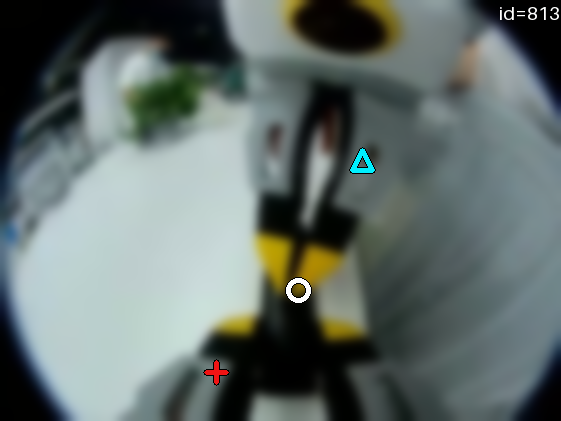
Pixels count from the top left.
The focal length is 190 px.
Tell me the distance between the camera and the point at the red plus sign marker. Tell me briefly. Around 5 cm.
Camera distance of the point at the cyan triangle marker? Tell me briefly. 8 cm, roughly.
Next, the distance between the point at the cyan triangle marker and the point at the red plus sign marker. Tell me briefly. It comes to 10 cm.
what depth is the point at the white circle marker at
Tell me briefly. I'd estimate 11 cm.
